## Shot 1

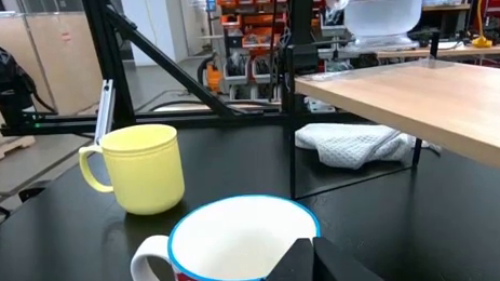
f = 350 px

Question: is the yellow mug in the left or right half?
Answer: left

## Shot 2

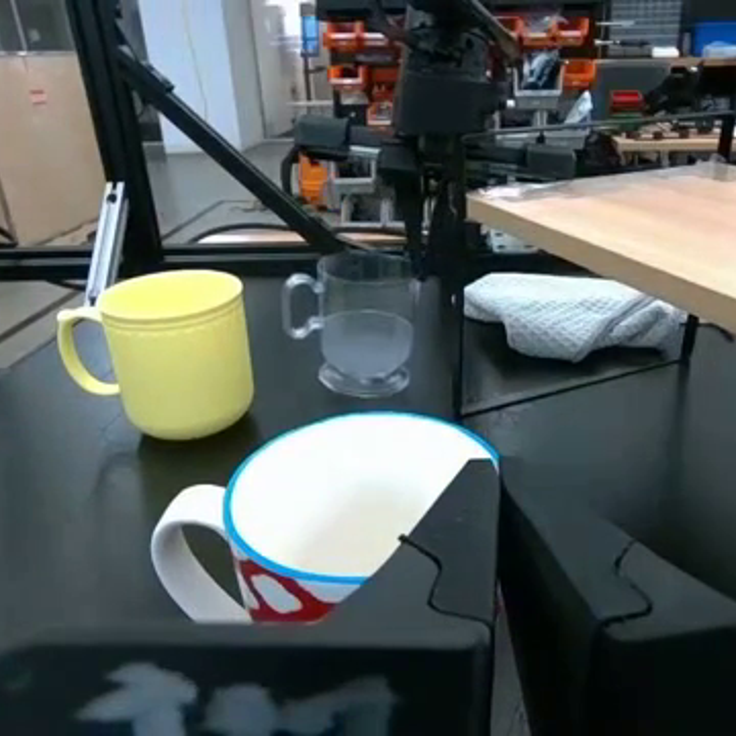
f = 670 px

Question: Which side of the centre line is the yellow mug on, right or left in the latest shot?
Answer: left

